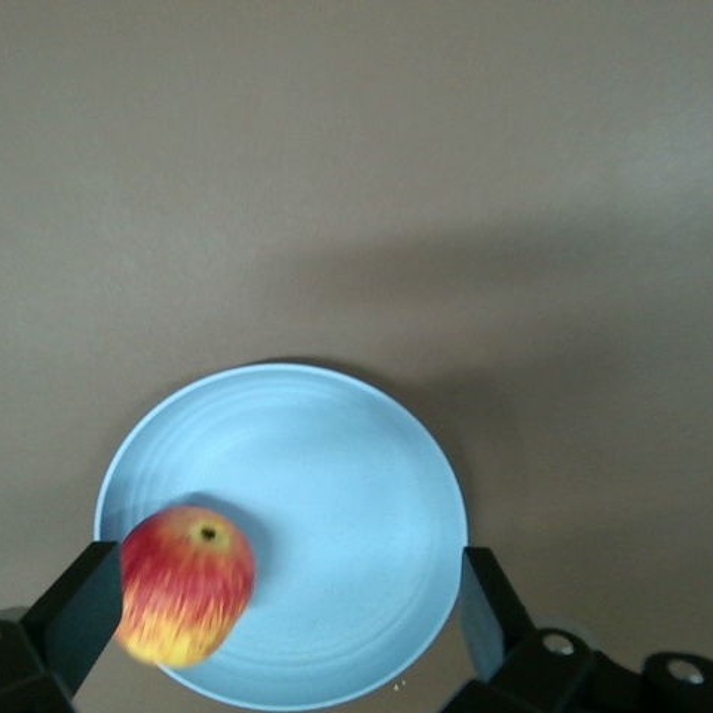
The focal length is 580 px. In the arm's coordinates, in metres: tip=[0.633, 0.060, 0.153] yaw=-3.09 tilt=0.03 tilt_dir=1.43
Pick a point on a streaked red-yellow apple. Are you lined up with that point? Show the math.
Streaked red-yellow apple: at (187, 585)
Spot straight below the gripper: (311, 442)
Gap right in the image ≈ -0.053 m
Gap up in the image ≈ -0.046 m
Image right, in the arm's axes = (cos(yaw), sin(yaw)) = (cos(-3.09), sin(-3.09)) = (-0.999, -0.052)
Image up, in the arm's axes = (-sin(yaw), cos(yaw)) = (0.052, -0.999)
Move = gap right × image right + gap up × image up = -0.053 × (-0.999, -0.052) + (-0.046) × (0.052, -0.999) = (0.051, 0.049) m
Target = tip + move = (0.633, 0.060) + (0.051, 0.049) = (0.684, 0.109) m
Length of the move = √(0.051² + 0.049²) = 0.071 m
Lined up (within 0.02 m)? 0.071 ≥ 0.02, so no
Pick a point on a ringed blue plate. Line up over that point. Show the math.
Ringed blue plate: at (339, 492)
Spot straight below the gripper: (311, 442)
Gap right in the image ≈ 0.015 m
Gap up in the image ≈ -0.029 m
Image right, in the arm's axes = (cos(yaw), sin(yaw)) = (cos(-3.09), sin(-3.09)) = (-0.999, -0.052)
Image up, in the arm's axes = (-sin(yaw), cos(yaw)) = (0.052, -0.999)
Move = gap right × image right + gap up × image up = 0.015 × (-0.999, -0.052) + (-0.029) × (0.052, -0.999) = (-0.016, 0.028) m
Target = tip + move = (0.633, 0.060) + (-0.016, 0.028) = (0.617, 0.088) m
Length of the move = √((-0.016)² + 0.028²) = 0.032 m
Lined up before moving (within 0.02 m)? 0.032 ≥ 0.02, so no
